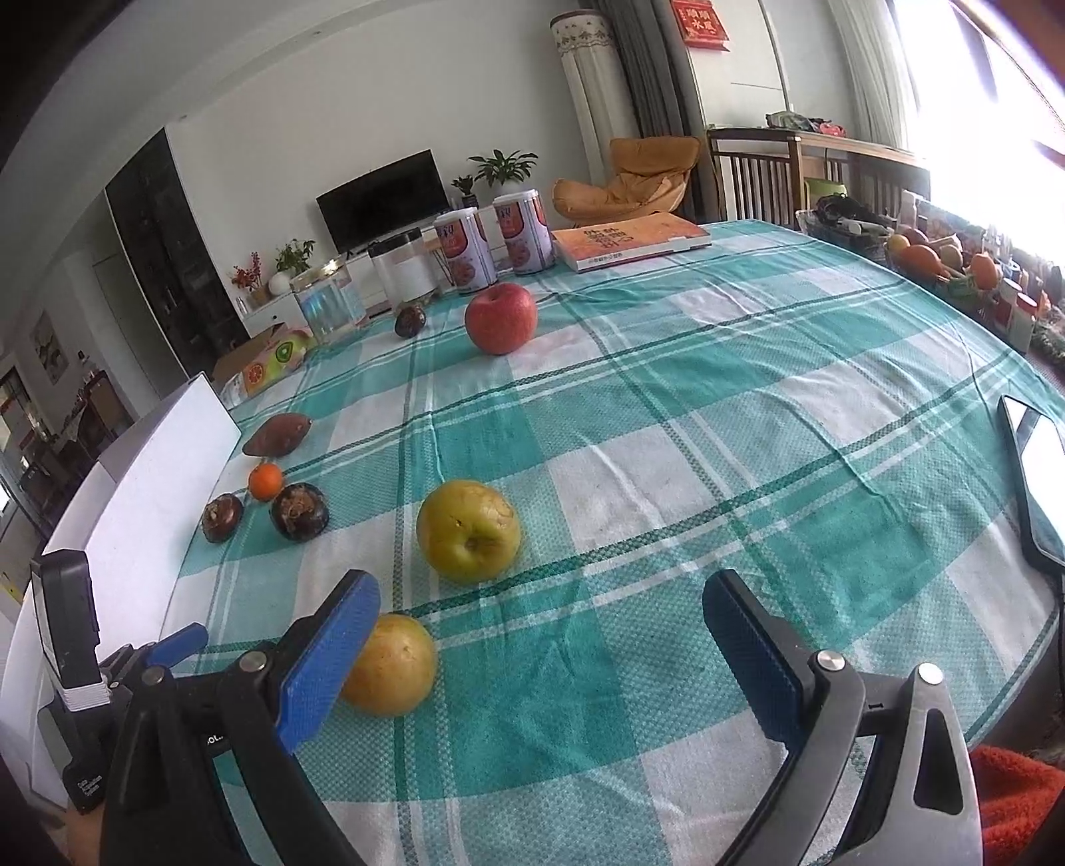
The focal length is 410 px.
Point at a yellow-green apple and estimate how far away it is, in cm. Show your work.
Pixel: (467, 527)
Endpoints: (430, 494), (505, 569)
Apparent span = √((505 - 430)² + (569 - 494)²) = 106 px
Actual span ≈ 4.9 cm
Depth = focal length · actual span / apparent span = 410 · 4.9 / 106 = 19.0 cm
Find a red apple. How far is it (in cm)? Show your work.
Pixel: (500, 317)
Endpoints: (470, 337), (533, 300)
Apparent span = √((533 - 470)² + (337 - 300)²) = 73 px
Actual span ≈ 6.6 cm
Depth = focal length · actual span / apparent span = 410 · 6.6 / 73 = 37.1 cm
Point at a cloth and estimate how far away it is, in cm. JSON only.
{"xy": [759, 404], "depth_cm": 24.1}
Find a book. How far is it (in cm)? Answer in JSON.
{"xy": [590, 248], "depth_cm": 50.3}
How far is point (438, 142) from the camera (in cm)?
212.0
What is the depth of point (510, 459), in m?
0.263
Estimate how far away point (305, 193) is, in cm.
209.9
